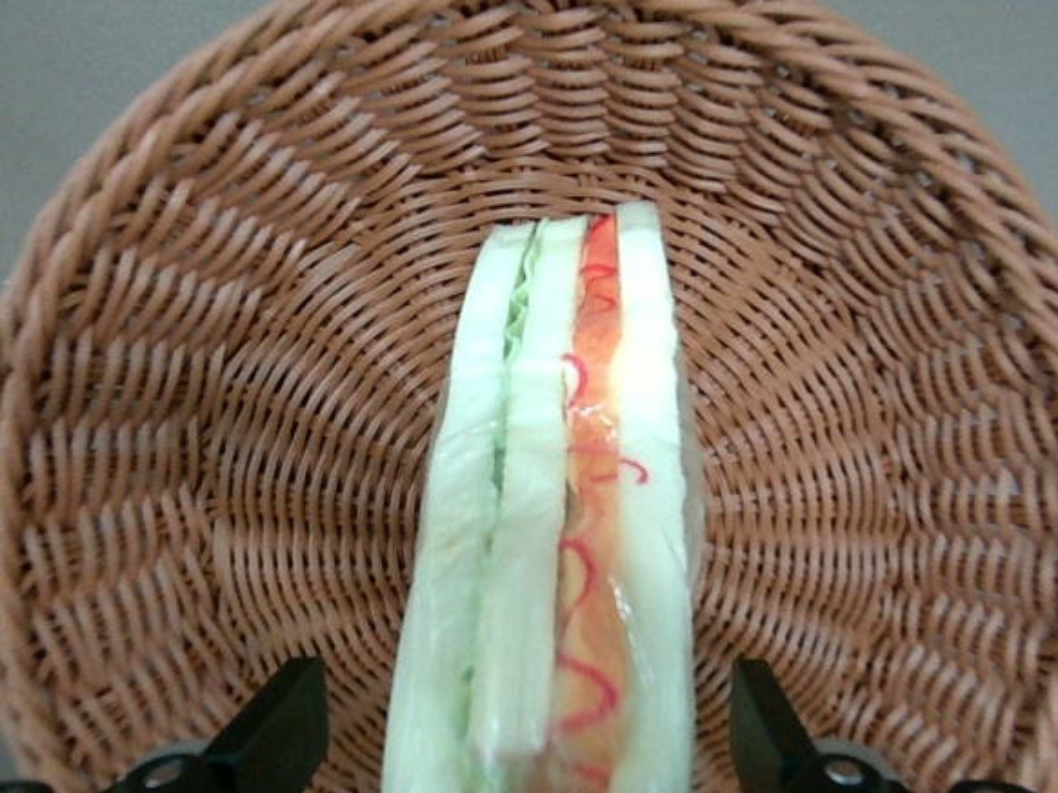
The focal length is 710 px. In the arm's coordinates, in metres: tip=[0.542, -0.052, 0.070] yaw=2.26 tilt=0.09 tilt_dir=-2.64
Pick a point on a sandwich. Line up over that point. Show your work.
Sandwich: at (548, 548)
Spot straight below the gripper: (534, 671)
Error right in the image ≈ 0.006 m
Error up in the image ≈ 0.038 m
Image right, in the arm's axes = (cos(yaw), sin(yaw)) = (cos(2.26), sin(2.26)) = (-0.636, 0.772)
Image up, in the arm's axes = (-sin(yaw), cos(yaw)) = (-0.772, -0.636)
Move = error right * image right + error up * image up = 0.006 * (-0.636, 0.772) + 0.038 * (-0.772, -0.636) = (-0.033, -0.020) m
Target = tip + move = (0.542, -0.052) + (-0.033, -0.020) = (0.509, -0.072) m
Length of the move = sqrt((-0.033)^2 + (-0.020)^2) = 0.039 m
Lined up already (within 0.02 m)? 0.039 >= 0.02, so no
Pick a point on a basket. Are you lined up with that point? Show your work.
Basket: at (873, 402)
Spot straight below the gripper: (534, 671)
Error right in the image ≈ 0.101 m
Error up in the image ≈ 0.060 m
Image right, in the arm's axes = (cos(yaw), sin(yaw)) = (cos(2.26), sin(2.26)) = (-0.636, 0.772)
Image up, in the arm's axes = (-sin(yaw), cos(yaw)) = (-0.772, -0.636)
Move = error right * image right + error up * image up = 0.101 * (-0.636, 0.772) + 0.060 * (-0.772, -0.636) = (-0.111, 0.040) m
Target = tip + move = (0.542, -0.052) + (-0.111, 0.040) = (0.431, -0.012) m
Length of the move = sqrt((-0.111)^2 + 0.040^2) = 0.118 m
Lined up (within 0.02 m)? 0.118 >= 0.02, so no
